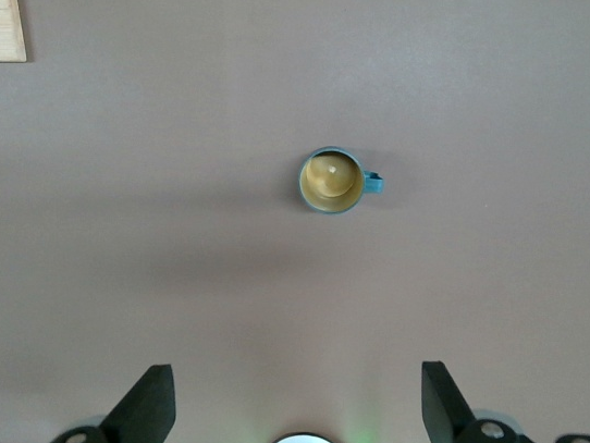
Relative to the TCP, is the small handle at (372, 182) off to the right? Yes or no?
Yes

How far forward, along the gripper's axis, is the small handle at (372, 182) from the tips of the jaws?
420 millimeters

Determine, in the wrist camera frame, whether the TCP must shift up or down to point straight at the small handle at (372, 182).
Up

